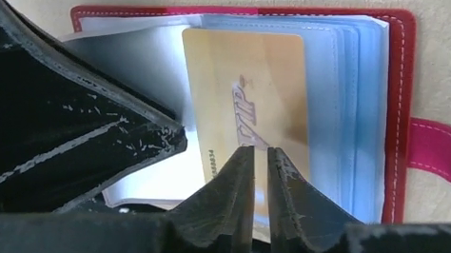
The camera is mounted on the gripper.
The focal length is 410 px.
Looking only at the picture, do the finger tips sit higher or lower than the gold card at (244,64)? Lower
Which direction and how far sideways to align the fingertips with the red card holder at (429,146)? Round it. Right by 6 cm
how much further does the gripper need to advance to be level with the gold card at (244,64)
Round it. 4 cm
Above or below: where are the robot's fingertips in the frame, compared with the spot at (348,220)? Above
